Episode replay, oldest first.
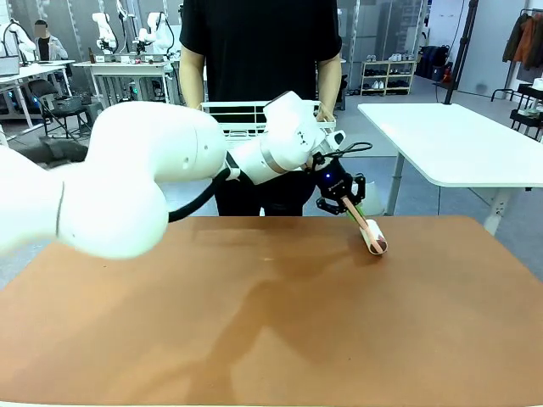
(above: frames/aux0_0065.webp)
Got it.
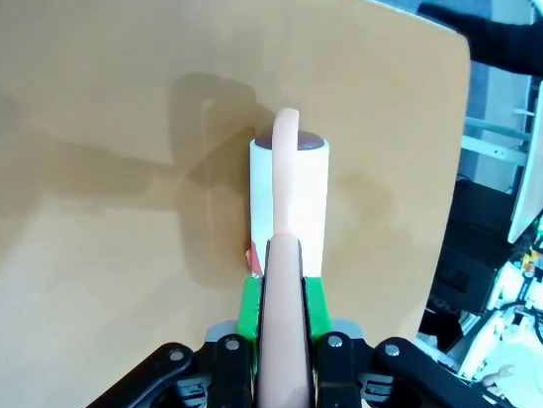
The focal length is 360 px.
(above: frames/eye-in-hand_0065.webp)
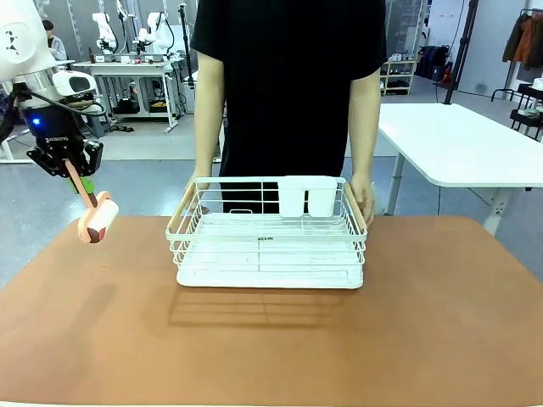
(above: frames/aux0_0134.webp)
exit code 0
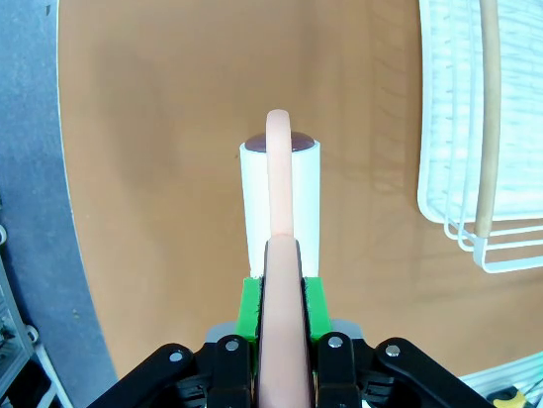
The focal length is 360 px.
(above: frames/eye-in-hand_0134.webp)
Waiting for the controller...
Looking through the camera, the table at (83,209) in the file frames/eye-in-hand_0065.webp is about 6.5 inches away.
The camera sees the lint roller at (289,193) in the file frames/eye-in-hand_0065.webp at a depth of 6.5 inches.
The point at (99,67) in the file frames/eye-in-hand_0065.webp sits 5.8 inches from the camera.
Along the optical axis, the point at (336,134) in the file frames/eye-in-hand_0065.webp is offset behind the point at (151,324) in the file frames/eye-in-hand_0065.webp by 2.0 inches.
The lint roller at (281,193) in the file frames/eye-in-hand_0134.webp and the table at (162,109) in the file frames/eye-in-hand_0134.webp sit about 8.8 inches from each other.
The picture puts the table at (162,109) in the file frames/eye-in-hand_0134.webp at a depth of 13.3 inches.
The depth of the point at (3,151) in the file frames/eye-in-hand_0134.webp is 44.3 inches.
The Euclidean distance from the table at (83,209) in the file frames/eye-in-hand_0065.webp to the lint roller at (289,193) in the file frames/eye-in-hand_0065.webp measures 4.1 inches.
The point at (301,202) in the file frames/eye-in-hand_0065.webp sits 7.3 inches from the camera.
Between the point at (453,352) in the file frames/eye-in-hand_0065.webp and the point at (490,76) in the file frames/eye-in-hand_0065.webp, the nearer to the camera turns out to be the point at (453,352) in the file frames/eye-in-hand_0065.webp.
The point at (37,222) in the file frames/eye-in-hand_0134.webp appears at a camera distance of 47.6 inches.
